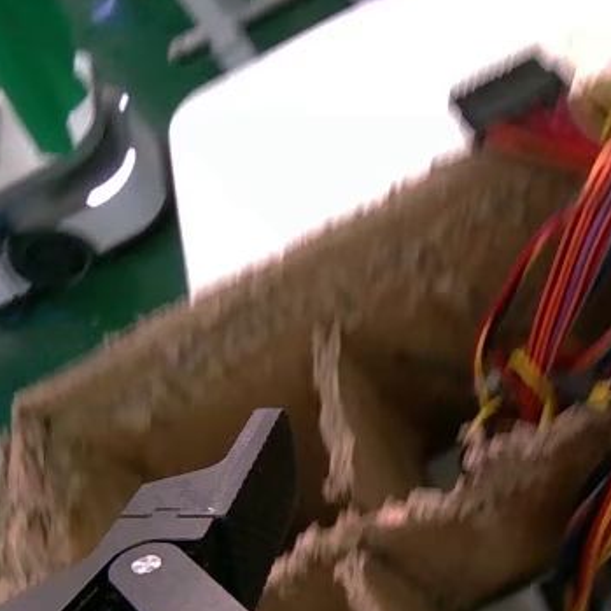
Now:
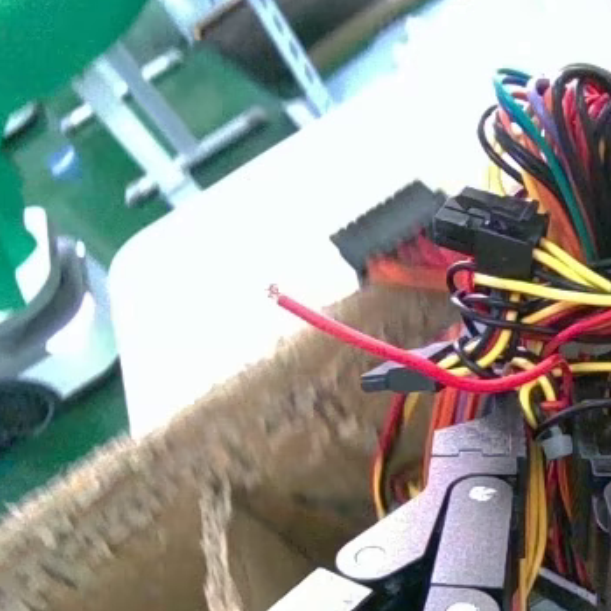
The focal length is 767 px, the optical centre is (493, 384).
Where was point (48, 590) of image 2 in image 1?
[166, 400]
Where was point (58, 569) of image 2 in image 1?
[177, 382]
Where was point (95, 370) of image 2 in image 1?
[131, 227]
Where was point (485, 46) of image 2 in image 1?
out of view
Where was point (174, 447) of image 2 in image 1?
[289, 282]
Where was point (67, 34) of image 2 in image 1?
out of view
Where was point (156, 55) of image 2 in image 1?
out of view
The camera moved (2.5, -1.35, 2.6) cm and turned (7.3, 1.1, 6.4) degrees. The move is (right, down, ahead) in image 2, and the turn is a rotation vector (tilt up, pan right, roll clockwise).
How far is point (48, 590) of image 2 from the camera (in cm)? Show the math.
Match in image 1: (166, 400)
Lens distortion: small
Without the rotation = (166, 400) rotated by (-7.3, -1.1, -6.4) degrees = (153, 537)
Parallax in x = 153 − 48 = 105 px
Pixels from centre = 153 − 493 = -340 px
Depth = (focal length × move right − pixels from centre × move ahead) / parallax = (767 × 2.5 − (-340) × 2.6) / 105 = (1917.5 − (-884)) / 105 = 2801.5 / 105 = 26.7 cm
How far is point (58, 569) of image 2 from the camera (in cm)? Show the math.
Match in image 1: (177, 382)
Lens distortion: small
Without the rotation = (177, 382) rotated by (-7.3, -1.1, -6.4) degrees = (163, 517)
Parallax in x = 163 − 58 = 105 px
Pixels from centre = 163 − 493 = -330 px
Depth = (focal length × move right − pixels from centre × move ahead) / parallax = (767 × 2.5 − (-330) × 2.6) / 105 = (1917.5 − (-858)) / 105 = 2775.5 / 105 = 26.4 cm
